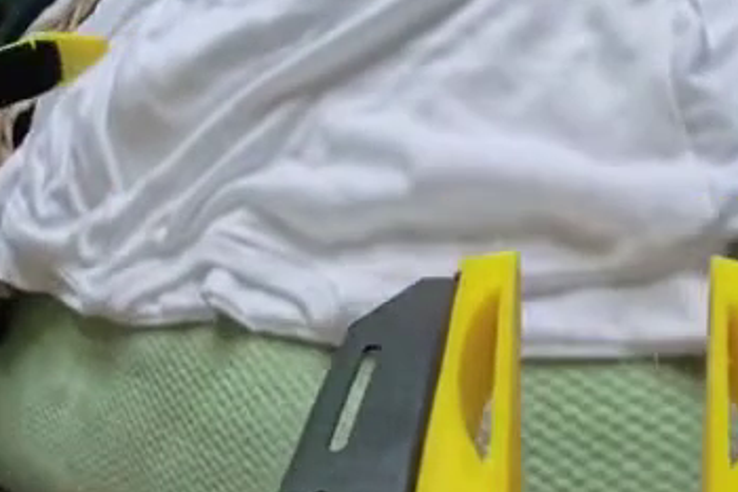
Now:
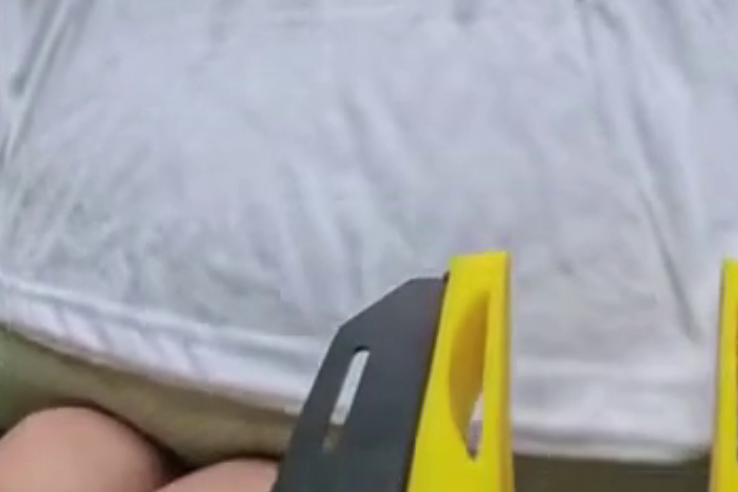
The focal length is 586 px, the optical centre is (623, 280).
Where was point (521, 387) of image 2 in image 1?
out of view
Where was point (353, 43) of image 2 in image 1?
[367, 261]
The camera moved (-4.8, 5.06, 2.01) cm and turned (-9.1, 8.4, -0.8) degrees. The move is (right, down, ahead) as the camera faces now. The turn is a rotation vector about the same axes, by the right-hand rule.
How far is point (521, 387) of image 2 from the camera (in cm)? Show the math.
Match in image 1: out of view, so can't triangulate
Depth by eye: about 20.3 cm
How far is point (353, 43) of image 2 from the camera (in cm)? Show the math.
Match in image 1: (367, 261)
Lens distortion: too large to triangulate
Depth by eye: about 23.1 cm
